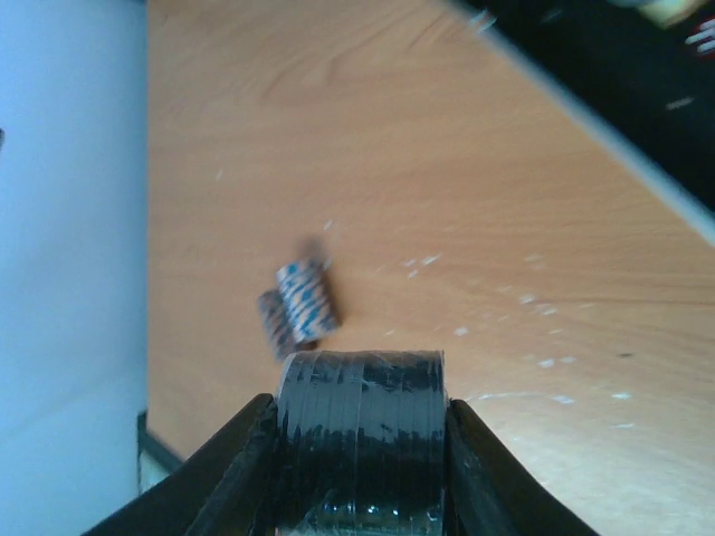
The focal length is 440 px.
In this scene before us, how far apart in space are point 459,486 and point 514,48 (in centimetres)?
25.8

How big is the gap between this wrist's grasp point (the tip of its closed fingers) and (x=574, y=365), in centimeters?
22.4

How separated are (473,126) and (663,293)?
0.160 m

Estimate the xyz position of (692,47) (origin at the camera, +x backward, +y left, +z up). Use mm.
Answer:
(-211, -163, 106)

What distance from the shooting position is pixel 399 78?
0.352m

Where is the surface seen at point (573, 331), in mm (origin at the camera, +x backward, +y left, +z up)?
(-272, -135, -41)

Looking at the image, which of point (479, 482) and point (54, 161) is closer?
point (479, 482)

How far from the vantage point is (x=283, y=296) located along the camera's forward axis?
16.06 inches

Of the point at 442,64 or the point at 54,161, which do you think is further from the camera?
the point at 54,161

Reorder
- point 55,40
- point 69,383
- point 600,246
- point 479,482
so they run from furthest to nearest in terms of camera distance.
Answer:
point 69,383 > point 55,40 > point 600,246 > point 479,482

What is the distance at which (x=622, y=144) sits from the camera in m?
0.220

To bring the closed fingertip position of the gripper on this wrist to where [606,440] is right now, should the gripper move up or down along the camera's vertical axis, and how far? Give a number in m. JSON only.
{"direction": "down", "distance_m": 0.073}

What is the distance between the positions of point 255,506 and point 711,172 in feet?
0.834

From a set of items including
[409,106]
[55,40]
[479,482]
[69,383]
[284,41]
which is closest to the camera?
[479,482]

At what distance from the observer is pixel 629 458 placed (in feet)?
0.833

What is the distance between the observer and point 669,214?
23.5 cm

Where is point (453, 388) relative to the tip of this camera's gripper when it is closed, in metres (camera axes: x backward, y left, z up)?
(-0.237, -0.071, -0.060)

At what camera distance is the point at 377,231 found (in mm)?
375

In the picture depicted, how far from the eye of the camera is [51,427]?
0.685 metres

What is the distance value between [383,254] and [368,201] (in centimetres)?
4.8

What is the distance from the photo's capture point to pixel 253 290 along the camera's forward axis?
0.506 metres

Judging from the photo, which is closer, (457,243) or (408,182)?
(457,243)

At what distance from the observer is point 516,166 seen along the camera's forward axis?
291mm

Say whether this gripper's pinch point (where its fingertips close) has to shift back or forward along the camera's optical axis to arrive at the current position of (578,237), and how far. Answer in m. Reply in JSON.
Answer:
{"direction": "forward", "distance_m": 0.171}

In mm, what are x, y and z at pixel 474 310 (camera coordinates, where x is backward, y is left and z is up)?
(-317, -85, -33)

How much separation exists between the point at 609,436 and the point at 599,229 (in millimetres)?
124

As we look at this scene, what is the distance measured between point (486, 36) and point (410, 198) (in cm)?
12.6
